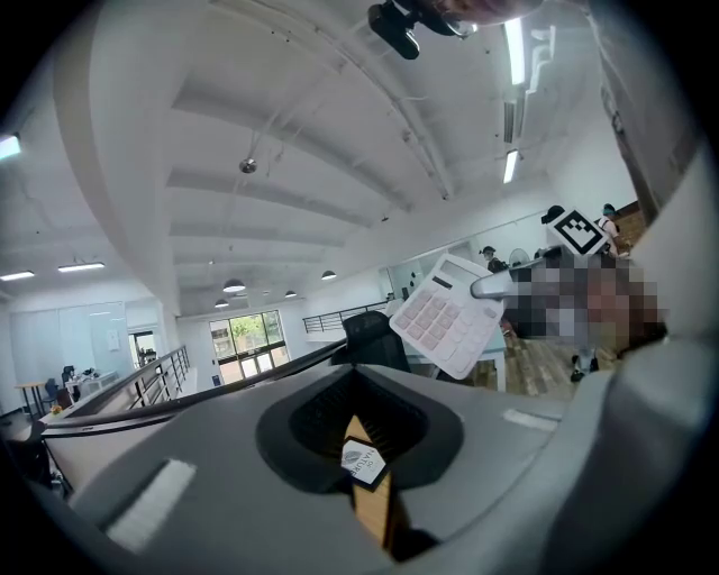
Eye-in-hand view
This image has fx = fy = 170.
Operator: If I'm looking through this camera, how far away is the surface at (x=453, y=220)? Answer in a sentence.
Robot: The camera is separated from the surface at (x=453, y=220) by 4.47 m.
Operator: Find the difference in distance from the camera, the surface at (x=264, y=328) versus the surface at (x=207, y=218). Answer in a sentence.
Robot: How much farther the surface at (x=264, y=328) is than the surface at (x=207, y=218) from the camera: 3.60 m.
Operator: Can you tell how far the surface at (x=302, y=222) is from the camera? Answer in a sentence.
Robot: In this image, the depth of the surface at (x=302, y=222) is roughly 4.54 m.
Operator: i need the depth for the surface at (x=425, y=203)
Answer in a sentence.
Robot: Measured from the camera, the surface at (x=425, y=203) is 4.83 m away.
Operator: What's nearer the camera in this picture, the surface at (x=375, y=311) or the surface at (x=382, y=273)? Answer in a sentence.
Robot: Between the surface at (x=375, y=311) and the surface at (x=382, y=273), the one more in the foreground is the surface at (x=375, y=311).
